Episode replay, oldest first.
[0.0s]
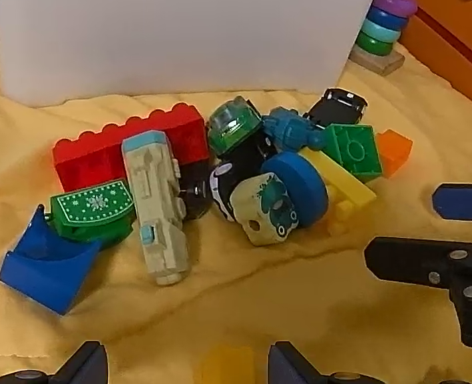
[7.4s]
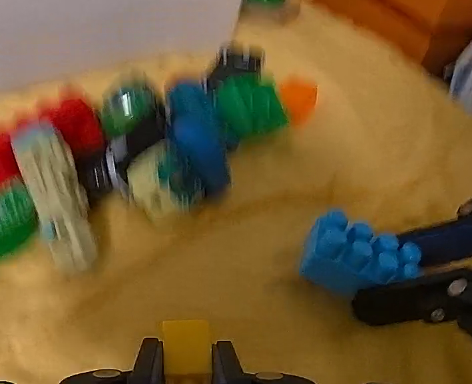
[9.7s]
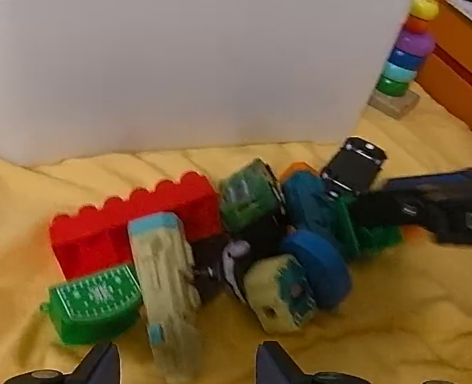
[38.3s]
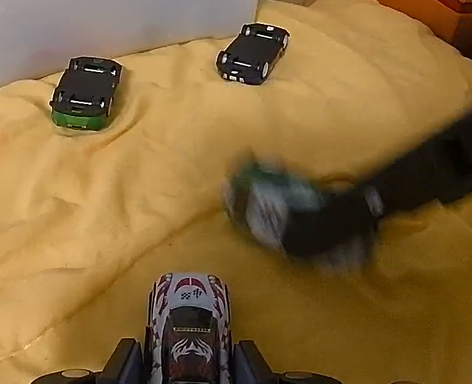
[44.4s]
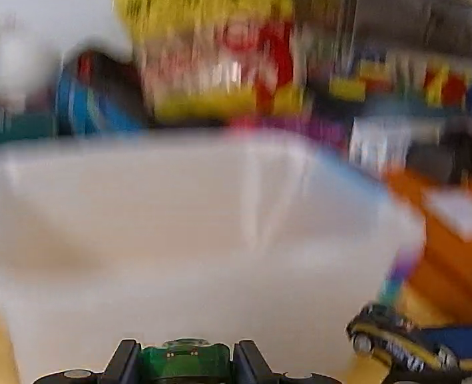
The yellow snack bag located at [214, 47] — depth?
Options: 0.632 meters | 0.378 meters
0.632 meters
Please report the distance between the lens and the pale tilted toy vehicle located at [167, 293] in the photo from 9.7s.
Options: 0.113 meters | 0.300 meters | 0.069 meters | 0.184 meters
0.184 meters
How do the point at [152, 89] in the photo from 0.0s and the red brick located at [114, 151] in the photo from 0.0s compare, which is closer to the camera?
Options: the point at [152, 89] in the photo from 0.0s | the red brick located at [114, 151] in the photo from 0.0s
the red brick located at [114, 151] in the photo from 0.0s
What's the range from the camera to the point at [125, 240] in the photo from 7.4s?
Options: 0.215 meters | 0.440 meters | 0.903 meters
0.215 meters
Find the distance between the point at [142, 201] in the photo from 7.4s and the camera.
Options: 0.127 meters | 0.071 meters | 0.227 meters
0.227 meters
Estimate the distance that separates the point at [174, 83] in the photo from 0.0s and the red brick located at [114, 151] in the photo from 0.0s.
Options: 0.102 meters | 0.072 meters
0.102 meters
